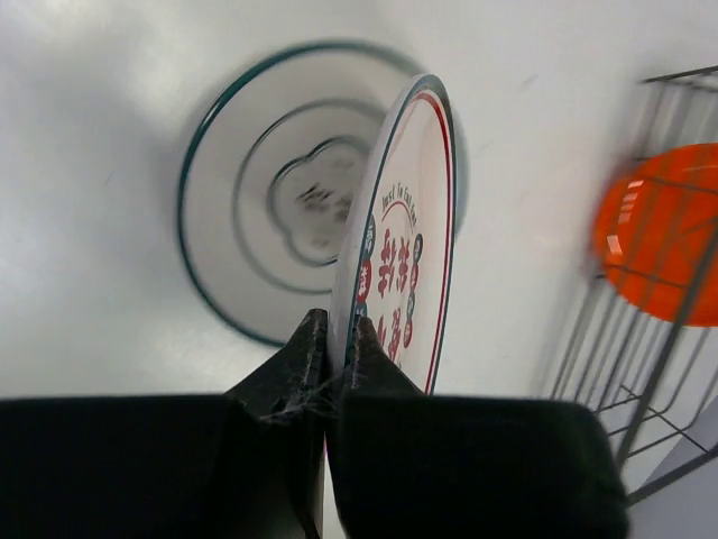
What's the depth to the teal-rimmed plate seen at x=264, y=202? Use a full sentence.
The teal-rimmed plate seen at x=264, y=202 is at a depth of 252 mm.
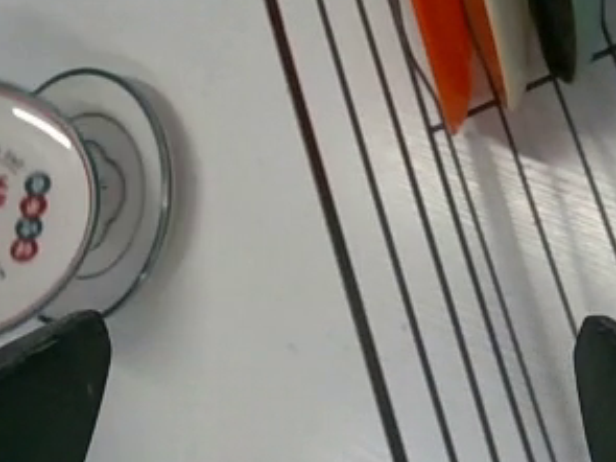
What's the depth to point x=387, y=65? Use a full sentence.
Point x=387, y=65 is at a depth of 468 mm.
